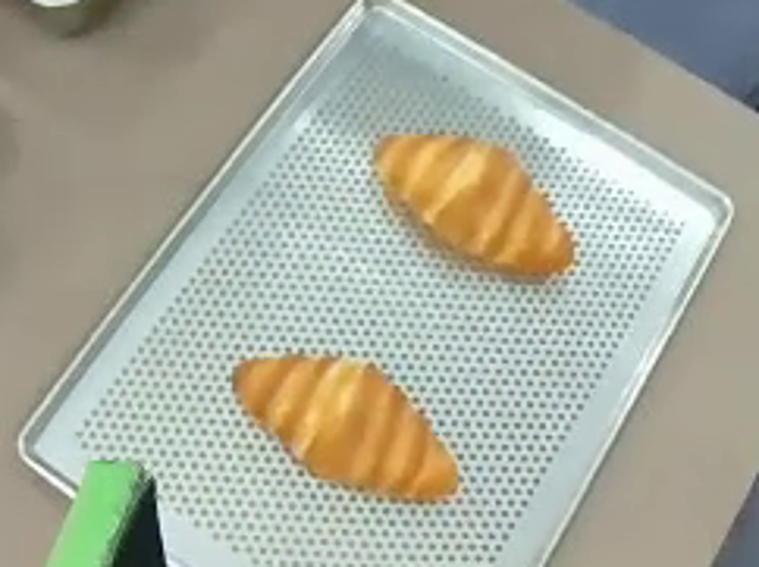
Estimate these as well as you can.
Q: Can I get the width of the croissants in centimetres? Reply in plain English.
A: Probably around 7.0cm.
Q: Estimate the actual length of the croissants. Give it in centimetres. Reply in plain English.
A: around 13.2cm
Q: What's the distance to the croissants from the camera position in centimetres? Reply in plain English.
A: Somewhere near 63.9cm.
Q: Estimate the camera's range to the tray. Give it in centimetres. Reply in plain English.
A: Somewhere near 71.6cm.
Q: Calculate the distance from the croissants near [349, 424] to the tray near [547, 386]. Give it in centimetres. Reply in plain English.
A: roughly 14.0cm
